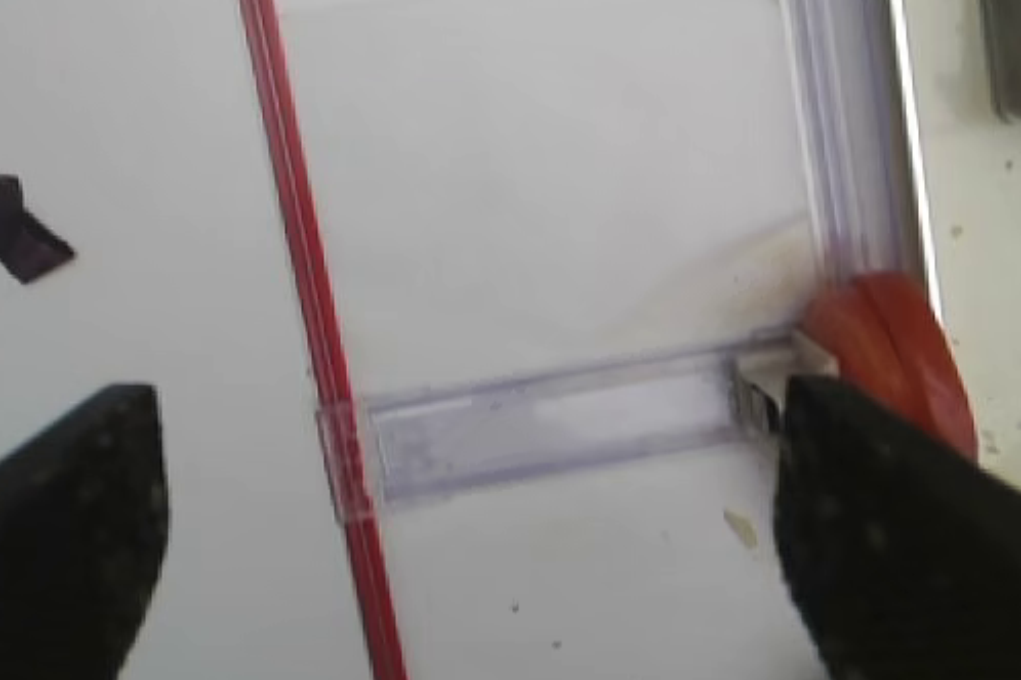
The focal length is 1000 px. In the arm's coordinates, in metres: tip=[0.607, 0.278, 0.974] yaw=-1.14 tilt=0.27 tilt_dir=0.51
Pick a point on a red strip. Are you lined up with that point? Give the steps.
Red strip: at (361, 531)
Spot straight below the gripper: (475, 240)
Error right in the image ≈ -0.038 m
Error up in the image ≈ -0.097 m
Image right, in the arm's axes = (cos(yaw), sin(yaw)) = (cos(-1.14), sin(-1.14)) = (0.418, -0.909)
Image up, in the arm's axes = (-sin(yaw), cos(yaw)) = (0.909, 0.418)
Move = error right * image right + error up * image up = -0.038 * (0.418, -0.909) + (-0.097) * (0.909, 0.418) = (-0.104, -0.006) m
New position = tip + move = (0.607, 0.278) + (-0.104, -0.006) = (0.503, 0.272) m
Length of the move = sqrt((-0.104)^2 + (-0.006)^2) = 0.104 m
Lined up (within 0.02 m)? 0.104 >= 0.02, so no
